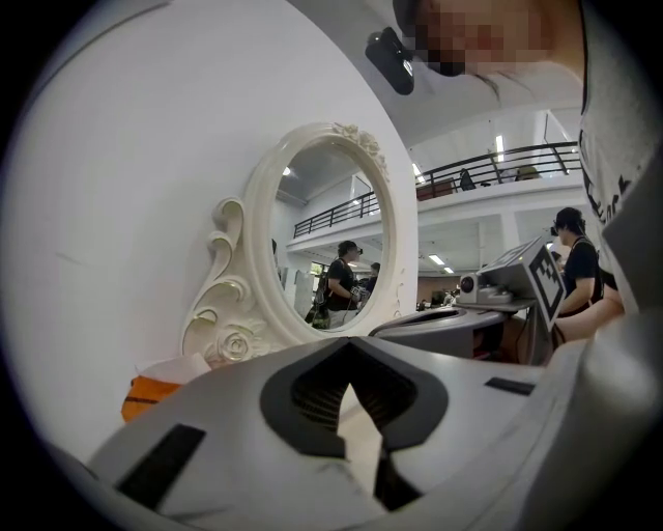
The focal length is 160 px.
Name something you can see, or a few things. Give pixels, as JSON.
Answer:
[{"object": "mirror", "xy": [332, 244]}]

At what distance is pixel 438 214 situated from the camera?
9.169 ft

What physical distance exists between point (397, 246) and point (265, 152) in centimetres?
50.7

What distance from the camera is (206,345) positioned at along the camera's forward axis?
18.1 centimetres

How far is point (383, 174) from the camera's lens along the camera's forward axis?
510 mm

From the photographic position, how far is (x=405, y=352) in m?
0.08

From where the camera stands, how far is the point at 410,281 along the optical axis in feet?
2.29

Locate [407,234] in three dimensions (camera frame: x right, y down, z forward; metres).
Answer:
(0.328, -0.133, 0.685)

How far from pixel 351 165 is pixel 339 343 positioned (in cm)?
53.1

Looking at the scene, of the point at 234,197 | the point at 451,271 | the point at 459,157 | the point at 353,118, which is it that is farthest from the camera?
the point at 451,271

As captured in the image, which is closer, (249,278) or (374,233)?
(249,278)

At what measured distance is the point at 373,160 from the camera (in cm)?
47.0

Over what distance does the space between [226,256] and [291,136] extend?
278mm

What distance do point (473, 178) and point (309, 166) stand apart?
149.28 inches

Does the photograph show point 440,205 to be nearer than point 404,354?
No

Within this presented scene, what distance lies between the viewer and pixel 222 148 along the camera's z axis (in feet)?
0.70

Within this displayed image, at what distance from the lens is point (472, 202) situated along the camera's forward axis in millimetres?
2300

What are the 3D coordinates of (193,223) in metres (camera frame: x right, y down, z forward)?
(-0.230, -0.064, 0.194)
